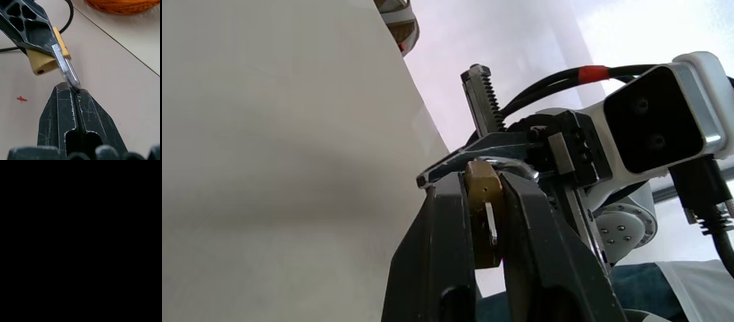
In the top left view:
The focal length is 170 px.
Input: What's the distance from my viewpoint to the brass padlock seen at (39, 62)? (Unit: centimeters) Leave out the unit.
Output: 9.1
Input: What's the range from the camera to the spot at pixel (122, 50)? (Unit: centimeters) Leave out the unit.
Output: 31.9
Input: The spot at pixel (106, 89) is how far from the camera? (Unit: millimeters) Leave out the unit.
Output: 261
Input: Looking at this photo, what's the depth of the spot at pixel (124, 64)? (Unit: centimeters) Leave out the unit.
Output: 29.8
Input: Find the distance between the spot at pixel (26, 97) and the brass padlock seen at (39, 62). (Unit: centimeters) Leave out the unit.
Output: 15.0
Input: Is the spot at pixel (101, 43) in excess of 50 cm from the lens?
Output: Nope
